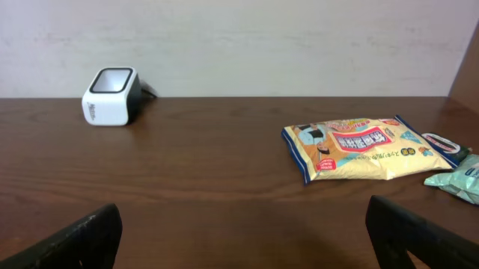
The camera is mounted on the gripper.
The distance from the fingertips to the pale green packet at (458,177) is 0.370 m.
The gap between the jaw tips and the yellow snack packet at (359,146) is about 0.332 m.
Measured against the claw, the white barcode scanner at (110,97) lies left.
The approach depth from the fingertips to the white barcode scanner at (110,97) is about 0.370 m.
